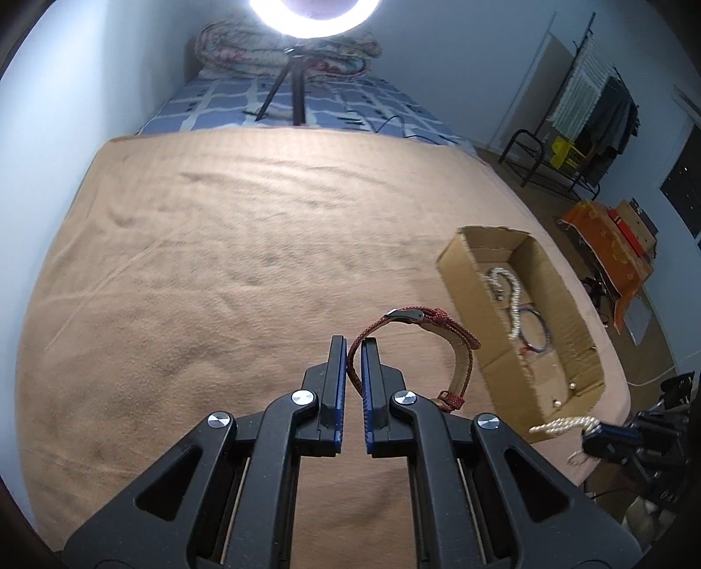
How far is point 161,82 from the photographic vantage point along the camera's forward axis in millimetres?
496

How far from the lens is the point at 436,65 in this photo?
129.8 cm

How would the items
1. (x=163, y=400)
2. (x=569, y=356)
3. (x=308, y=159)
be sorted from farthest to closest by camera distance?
(x=308, y=159) > (x=569, y=356) > (x=163, y=400)

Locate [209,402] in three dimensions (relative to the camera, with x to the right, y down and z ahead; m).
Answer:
(-0.115, 0.102, 0.179)

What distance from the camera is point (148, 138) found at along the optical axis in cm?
36.5

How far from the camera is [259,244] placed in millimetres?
290

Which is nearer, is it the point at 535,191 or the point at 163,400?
the point at 163,400

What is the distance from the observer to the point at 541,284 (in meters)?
0.33

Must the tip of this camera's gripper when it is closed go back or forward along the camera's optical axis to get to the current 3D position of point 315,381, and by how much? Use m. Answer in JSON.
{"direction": "back", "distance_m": 0.042}

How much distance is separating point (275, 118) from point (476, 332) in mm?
592

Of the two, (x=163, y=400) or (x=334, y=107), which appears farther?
(x=334, y=107)

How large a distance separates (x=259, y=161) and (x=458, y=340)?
15.79 inches

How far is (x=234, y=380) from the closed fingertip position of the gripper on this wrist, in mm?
128

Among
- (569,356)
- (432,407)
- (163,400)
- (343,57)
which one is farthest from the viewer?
(343,57)

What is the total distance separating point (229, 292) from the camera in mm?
244

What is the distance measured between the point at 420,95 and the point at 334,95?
1052mm

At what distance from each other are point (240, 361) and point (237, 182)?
0.847 ft

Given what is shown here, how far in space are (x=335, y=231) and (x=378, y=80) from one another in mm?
1376

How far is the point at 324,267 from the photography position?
29.3 cm

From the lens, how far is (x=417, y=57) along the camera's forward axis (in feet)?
4.05

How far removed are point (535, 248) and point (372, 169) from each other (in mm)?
306

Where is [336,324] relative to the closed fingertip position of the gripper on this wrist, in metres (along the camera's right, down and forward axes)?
(-0.014, 0.012, 0.123)

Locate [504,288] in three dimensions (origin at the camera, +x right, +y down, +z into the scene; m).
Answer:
(0.217, 0.018, 0.338)

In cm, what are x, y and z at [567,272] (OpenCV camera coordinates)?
(47.5, -0.6, 45.3)

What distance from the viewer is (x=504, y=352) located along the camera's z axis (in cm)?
22.2

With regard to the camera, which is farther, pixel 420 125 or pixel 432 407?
pixel 420 125

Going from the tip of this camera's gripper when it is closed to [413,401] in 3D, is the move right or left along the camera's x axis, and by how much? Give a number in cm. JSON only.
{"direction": "right", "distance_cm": 1.9}
